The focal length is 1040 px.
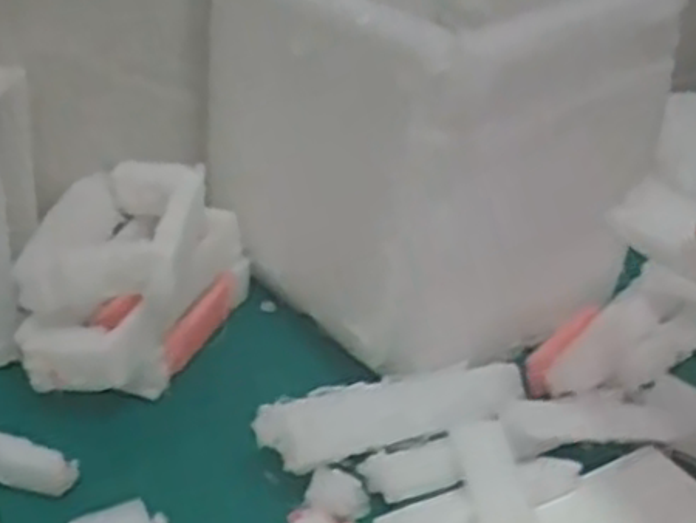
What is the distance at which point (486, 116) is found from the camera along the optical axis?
525mm

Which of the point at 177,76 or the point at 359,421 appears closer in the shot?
the point at 359,421

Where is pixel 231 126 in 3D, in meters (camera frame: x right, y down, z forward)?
(-0.075, -0.086, 0.665)

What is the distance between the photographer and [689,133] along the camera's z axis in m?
0.862

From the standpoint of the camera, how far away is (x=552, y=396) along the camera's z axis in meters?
0.626

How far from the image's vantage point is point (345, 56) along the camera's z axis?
0.553 metres

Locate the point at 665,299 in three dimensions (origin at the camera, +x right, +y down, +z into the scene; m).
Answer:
(0.209, 0.025, 0.682)

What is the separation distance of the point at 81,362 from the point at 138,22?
0.223 m

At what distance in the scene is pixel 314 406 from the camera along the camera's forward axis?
1.799 feet

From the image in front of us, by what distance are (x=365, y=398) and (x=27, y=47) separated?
29.2cm

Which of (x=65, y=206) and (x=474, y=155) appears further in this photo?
(x=65, y=206)

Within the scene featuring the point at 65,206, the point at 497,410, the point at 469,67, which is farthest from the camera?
the point at 65,206

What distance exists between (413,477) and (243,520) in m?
0.092

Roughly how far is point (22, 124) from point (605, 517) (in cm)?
39.3

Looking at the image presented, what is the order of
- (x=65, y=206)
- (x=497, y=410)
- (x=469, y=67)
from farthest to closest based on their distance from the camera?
(x=65, y=206) → (x=497, y=410) → (x=469, y=67)

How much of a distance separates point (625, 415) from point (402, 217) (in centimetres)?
18.3

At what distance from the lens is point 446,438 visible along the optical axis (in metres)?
0.562

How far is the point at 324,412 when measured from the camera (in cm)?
55.1

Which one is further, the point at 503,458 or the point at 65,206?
the point at 65,206

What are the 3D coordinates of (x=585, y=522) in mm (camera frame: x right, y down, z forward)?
(126, 138, 550)

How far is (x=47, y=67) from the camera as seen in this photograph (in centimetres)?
63.7

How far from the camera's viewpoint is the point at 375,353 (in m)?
0.620

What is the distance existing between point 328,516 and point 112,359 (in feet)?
0.480
